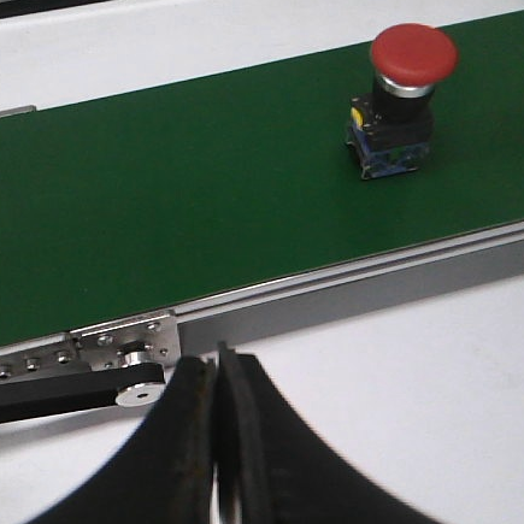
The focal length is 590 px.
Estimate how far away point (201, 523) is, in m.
0.068
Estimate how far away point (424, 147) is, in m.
0.312
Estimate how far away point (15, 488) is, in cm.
31.8
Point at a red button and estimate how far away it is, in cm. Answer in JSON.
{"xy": [414, 56], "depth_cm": 27.1}
